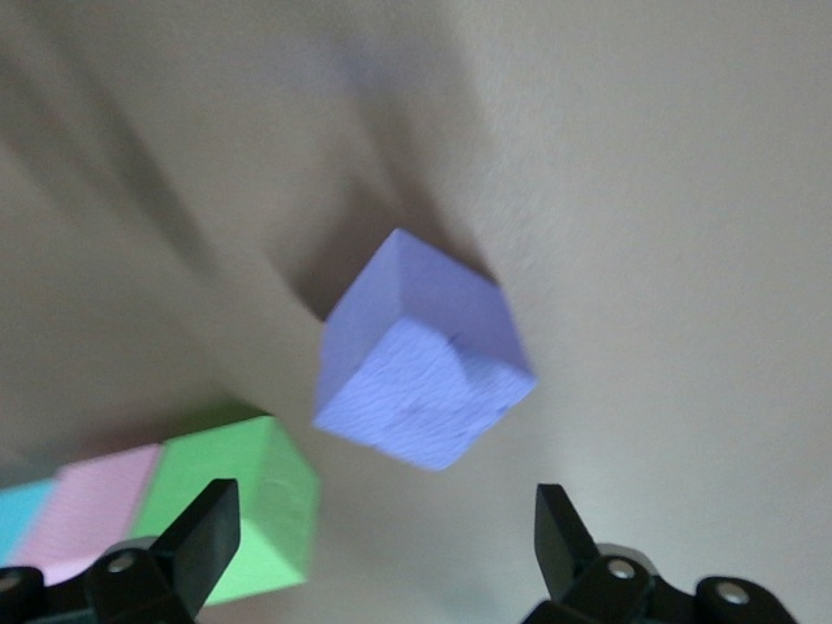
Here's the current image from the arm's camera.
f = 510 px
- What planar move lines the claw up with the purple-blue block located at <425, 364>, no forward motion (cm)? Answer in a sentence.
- Lining up the fingers on the purple-blue block located at <425, 364> means moving them 1.2 centimeters right and 4.6 centimeters up.
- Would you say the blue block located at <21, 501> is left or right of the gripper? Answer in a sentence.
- Measured against the claw, the blue block located at <21, 501> lies left.
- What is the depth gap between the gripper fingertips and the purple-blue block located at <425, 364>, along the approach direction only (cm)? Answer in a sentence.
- The approach-axis offset between the TCP and the purple-blue block located at <425, 364> is 0.7 centimeters.
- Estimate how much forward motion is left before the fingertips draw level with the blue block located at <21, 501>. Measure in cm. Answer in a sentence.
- Looking down the gripper's axis, the fingertips are behind the blue block located at <21, 501> by 9.9 centimeters.
